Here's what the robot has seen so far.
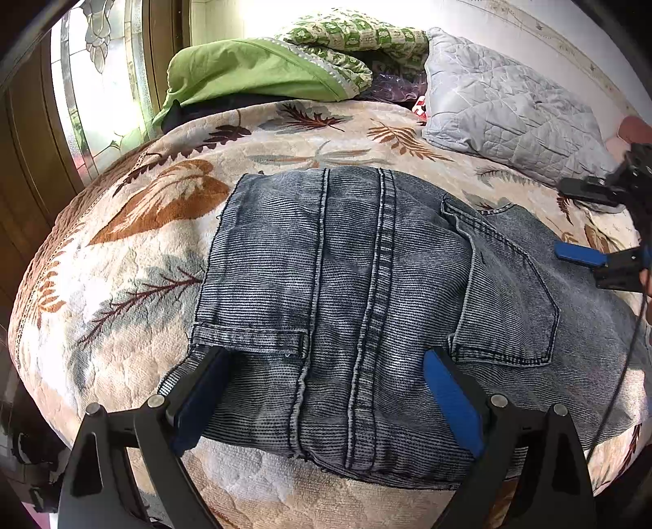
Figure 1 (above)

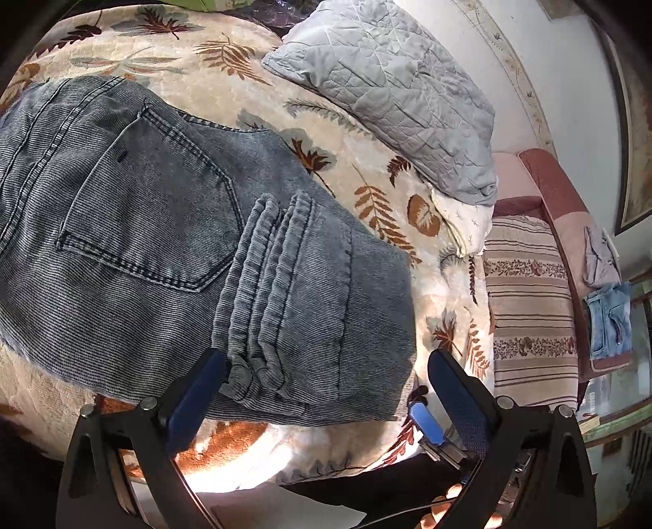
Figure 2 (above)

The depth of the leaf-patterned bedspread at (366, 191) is 35.8 cm.
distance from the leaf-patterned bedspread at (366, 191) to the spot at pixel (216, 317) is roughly 29.4 cm
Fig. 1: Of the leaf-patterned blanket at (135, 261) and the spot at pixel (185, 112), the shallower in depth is the leaf-patterned blanket at (135, 261).
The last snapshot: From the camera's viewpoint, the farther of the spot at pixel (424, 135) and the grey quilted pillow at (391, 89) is the spot at pixel (424, 135).
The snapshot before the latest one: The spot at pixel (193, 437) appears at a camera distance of 6.5 cm.
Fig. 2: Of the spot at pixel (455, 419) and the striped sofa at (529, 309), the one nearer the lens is the spot at pixel (455, 419).
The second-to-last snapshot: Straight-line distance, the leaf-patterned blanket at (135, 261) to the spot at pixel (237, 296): 12.2 cm.
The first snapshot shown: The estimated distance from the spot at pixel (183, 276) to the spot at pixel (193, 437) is 11.7 cm.
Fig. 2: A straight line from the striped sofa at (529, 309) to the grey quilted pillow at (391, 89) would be 67.9 cm long.
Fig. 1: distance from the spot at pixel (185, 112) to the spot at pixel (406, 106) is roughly 50.9 cm
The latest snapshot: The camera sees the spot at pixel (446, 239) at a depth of 52.9 cm.
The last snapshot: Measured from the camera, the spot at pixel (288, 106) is 30.4 cm away.
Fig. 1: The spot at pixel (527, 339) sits 12.1 cm from the camera.
